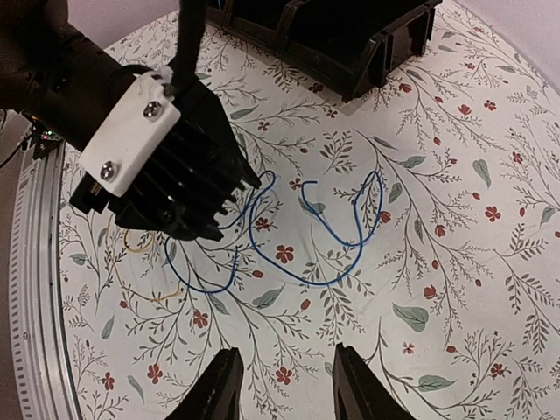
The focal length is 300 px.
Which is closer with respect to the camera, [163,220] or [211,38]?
[163,220]

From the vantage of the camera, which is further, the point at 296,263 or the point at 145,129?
the point at 296,263

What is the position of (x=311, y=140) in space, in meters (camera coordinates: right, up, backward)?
(0.032, 0.069, -0.300)

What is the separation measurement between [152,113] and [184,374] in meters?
0.232

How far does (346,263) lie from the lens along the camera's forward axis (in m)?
0.244

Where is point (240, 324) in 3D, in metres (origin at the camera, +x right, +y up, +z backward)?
(-0.035, -0.099, -0.239)

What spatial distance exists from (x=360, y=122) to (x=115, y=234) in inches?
11.67

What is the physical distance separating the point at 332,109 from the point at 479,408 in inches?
12.82

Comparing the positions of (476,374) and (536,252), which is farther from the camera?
(536,252)

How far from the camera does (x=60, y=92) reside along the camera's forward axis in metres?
0.117

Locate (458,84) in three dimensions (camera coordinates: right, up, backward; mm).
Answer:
(216, 150, -297)

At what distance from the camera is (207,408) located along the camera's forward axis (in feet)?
0.199

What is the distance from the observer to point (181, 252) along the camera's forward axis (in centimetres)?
27.7

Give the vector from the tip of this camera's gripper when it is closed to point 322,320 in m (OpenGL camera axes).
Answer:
(0.032, -0.039, -0.135)

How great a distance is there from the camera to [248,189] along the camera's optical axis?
11.45 inches

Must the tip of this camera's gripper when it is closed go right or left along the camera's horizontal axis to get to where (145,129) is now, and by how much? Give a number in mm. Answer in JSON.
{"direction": "left", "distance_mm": 46}

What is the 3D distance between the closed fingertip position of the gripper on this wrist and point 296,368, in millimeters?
146

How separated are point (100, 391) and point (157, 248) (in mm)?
171

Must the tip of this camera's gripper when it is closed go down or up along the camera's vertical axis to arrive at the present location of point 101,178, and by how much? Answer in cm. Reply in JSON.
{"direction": "up", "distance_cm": 6.2}

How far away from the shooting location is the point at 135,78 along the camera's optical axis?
138 mm

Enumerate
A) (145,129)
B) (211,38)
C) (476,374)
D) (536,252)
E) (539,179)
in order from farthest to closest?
(211,38)
(539,179)
(536,252)
(476,374)
(145,129)

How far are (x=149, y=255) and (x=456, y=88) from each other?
39.4cm

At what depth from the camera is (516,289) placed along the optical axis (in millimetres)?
201

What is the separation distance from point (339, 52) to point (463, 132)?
0.185 metres

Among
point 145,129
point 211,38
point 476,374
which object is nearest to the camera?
point 145,129

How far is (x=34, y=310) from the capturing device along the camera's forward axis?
0.282m

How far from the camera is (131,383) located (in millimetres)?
231
